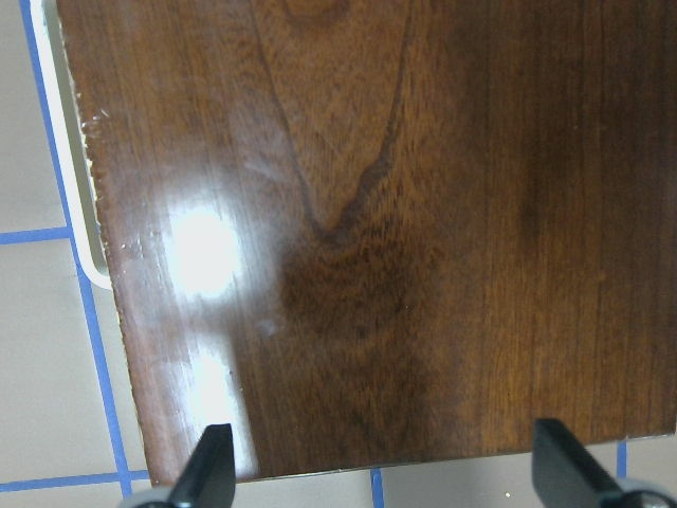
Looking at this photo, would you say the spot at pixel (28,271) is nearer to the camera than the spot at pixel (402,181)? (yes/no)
no
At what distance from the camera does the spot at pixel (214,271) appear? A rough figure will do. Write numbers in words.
two hundred twenty-one millimetres
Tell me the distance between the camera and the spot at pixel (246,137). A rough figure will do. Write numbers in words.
two hundred ten millimetres
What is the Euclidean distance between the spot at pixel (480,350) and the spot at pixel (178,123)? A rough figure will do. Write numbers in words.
one hundred seventy millimetres
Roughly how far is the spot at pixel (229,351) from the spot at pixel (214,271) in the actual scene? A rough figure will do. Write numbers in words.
thirty-nine millimetres
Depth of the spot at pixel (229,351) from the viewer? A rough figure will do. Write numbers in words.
two hundred twenty-nine millimetres
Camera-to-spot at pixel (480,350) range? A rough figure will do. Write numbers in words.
two hundred thirty-one millimetres
